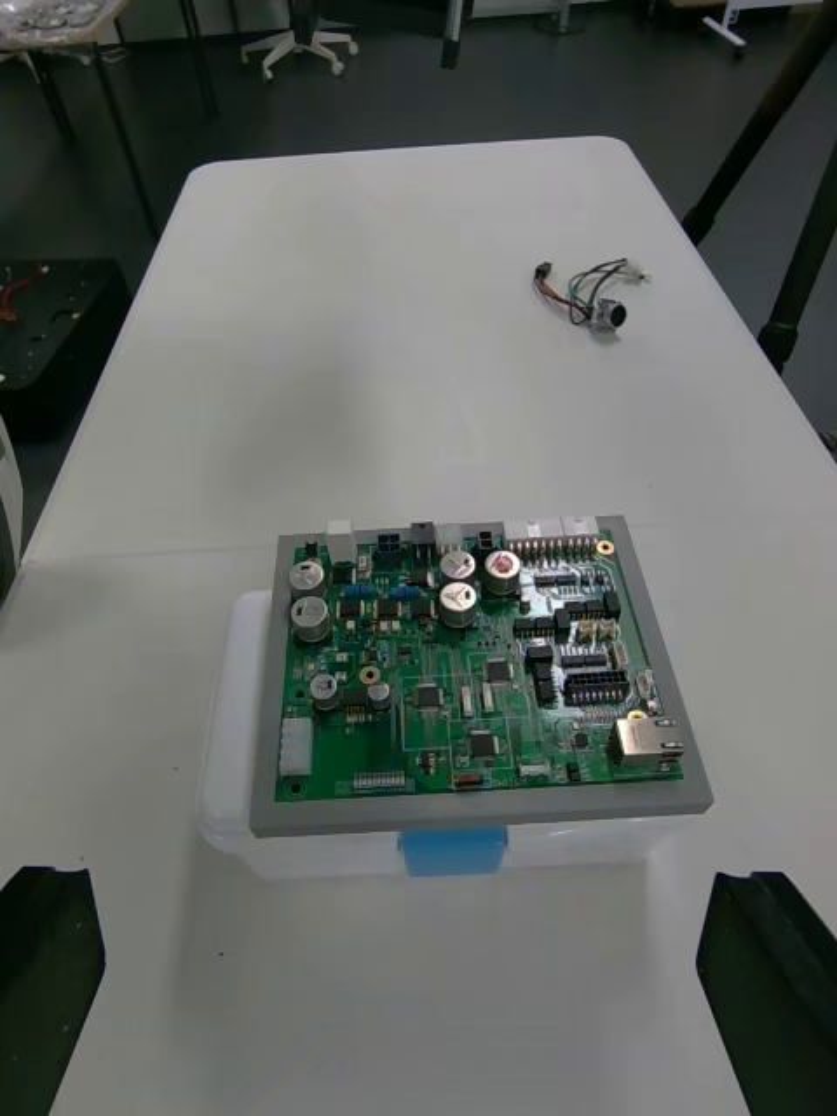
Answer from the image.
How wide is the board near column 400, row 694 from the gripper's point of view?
That'd be about 16.9 cm.
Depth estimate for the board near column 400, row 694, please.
About 31.3 cm from the camera.
